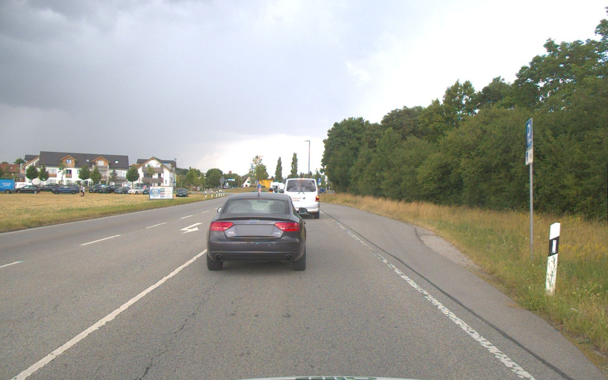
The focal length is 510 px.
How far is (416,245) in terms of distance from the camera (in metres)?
14.1

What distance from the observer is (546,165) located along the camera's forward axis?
982 inches

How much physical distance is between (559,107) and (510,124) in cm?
404

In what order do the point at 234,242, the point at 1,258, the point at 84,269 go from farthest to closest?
the point at 1,258 → the point at 84,269 → the point at 234,242

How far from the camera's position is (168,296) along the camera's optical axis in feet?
23.3

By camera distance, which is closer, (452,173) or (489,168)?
(489,168)

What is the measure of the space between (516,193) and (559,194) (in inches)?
221

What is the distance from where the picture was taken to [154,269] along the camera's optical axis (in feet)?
31.2

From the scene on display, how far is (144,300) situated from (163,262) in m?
3.68

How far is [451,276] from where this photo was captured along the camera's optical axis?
9.10m

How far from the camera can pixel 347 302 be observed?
6901mm

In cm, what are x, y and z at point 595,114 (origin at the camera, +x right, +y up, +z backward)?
(1326, 319, -2366)

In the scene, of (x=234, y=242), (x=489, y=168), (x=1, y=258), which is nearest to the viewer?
(x=234, y=242)

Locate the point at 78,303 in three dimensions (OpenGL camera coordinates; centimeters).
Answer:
(-305, -146, -675)

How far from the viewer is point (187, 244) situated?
45.8 ft

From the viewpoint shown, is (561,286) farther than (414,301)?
Yes

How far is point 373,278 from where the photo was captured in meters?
8.77

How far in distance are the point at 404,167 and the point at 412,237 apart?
3109cm

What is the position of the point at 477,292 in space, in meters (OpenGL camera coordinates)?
(2.57, -1.52, -7.78)

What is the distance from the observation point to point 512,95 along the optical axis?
48409 millimetres

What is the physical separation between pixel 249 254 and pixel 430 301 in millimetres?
3046

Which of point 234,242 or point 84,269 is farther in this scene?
point 84,269

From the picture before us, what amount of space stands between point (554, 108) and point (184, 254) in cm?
2458
